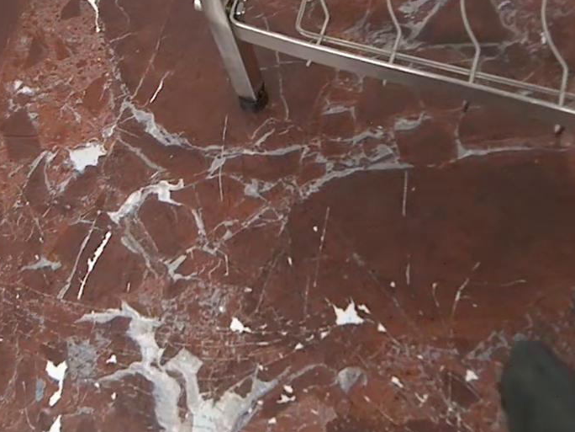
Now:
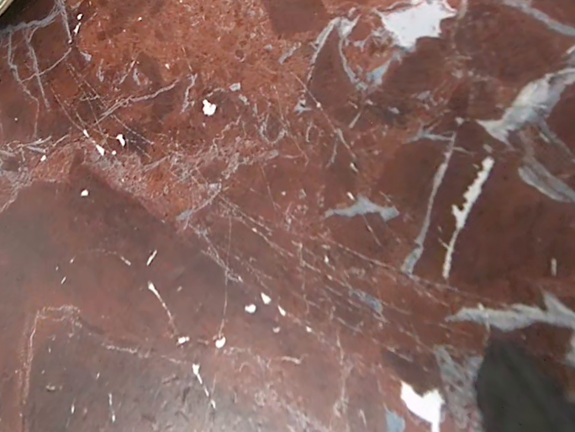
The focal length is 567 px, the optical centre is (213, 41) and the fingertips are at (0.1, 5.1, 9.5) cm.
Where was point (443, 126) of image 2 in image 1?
[90, 215]
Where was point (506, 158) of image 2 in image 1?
[116, 232]
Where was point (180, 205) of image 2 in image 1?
out of view
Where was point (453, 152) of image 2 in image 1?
[93, 230]
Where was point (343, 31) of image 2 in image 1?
[48, 159]
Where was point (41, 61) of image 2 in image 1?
out of view
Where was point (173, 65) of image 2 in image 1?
out of view
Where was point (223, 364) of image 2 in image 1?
out of view
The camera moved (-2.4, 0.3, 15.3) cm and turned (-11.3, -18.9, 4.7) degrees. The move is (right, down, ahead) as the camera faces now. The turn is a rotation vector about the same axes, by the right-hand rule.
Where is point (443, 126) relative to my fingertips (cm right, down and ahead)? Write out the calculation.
Match in image 1: (90, 215)
Lens distortion: small
With the camera's turn undone = (90, 215) rotated by (11.3, 18.9, -4.7) degrees = (290, 97)
Parallax in x = 290 - 443 = -153 px
Pixels from centre = 290 - 213 = 77 px
Depth = (focal length · move right - pixels from centre · move ahead) / parallax = (567 · (-2.4) - 77 · 15.3) / (-153) = (-1360.8 - 1178.1) / (-153) = -2538.9 / (-153) = 16.6 cm
Right of the camera ≈ 6.8 cm
Down from the camera ≈ 2.3 cm
Offset = (right, down, depth) - fingertips = (6.8, 2.3, 16.6) - (0.1, 5.1, 9.5) = (6.7, -2.8, 7.1) cm
Between the fingers? no
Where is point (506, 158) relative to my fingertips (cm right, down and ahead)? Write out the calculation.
Match in image 1: (116, 232)
Lens distortion: small
With the camera's turn undone = (116, 232) rotated by (11.3, 18.9, -4.7) degrees = (316, 113)
Parallax in x = 316 - 506 = -190 px
Pixels from centre = 316 - 213 = 103 px
Depth = (focal length · move right - pixels from centre · move ahead) / parallax = (567 · (-2.4) - 103 · 15.3) / (-190) = (-1360.8 - 1575.9) / (-190) = -2936.7 / (-190) = 15.5 cm
Right of the camera ≈ 8.0 cm
Down from the camera ≈ 3.0 cm
Offset = (right, down, depth) - fingertips = (8.0, 3.0, 15.5) - (0.1, 5.1, 9.5) = (7.9, -2.1, 6.0) cm
Between the fingers? no
